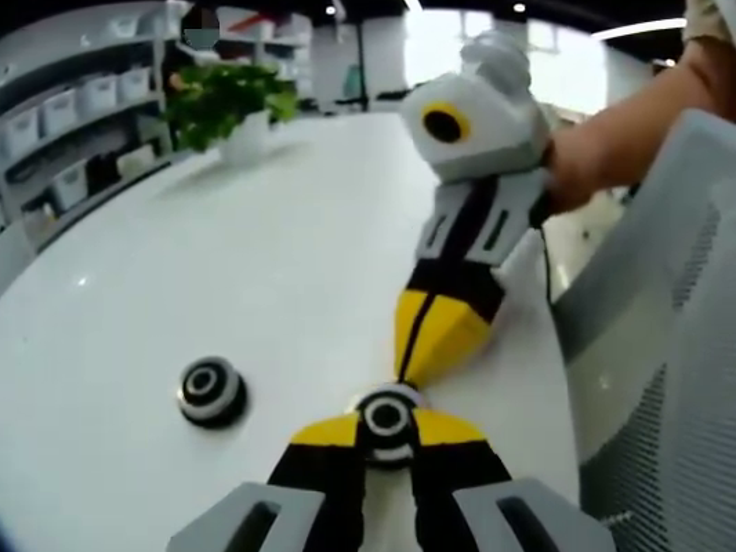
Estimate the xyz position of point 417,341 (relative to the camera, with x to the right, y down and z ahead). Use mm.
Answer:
(24, 32, 139)

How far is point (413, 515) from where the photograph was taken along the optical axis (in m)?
0.096

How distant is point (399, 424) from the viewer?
118mm

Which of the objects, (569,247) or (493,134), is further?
(569,247)

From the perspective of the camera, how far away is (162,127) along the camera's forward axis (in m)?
1.933

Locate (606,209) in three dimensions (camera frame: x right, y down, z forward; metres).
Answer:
(2.187, -0.632, 2.003)

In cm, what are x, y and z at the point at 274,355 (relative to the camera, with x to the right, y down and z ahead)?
(-6.1, 5.1, 17.8)

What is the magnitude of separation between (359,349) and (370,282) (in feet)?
0.224

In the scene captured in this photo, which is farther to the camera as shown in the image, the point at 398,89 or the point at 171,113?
the point at 398,89

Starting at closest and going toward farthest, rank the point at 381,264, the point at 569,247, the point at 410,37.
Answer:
1. the point at 381,264
2. the point at 569,247
3. the point at 410,37

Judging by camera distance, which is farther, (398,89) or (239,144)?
(398,89)

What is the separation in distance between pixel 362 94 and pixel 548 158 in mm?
1871

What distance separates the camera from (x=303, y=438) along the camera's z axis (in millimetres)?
84

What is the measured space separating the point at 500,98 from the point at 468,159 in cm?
4.1

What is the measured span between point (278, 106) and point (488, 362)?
658 millimetres

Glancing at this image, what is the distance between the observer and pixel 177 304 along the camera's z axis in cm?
22.7

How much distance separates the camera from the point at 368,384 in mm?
157

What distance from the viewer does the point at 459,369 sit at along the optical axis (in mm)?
160

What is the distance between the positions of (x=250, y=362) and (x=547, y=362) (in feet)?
0.619

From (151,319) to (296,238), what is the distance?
0.171 meters

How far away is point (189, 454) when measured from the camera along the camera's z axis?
4.67 inches

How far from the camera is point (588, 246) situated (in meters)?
1.517

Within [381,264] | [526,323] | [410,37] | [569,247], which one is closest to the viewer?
[526,323]
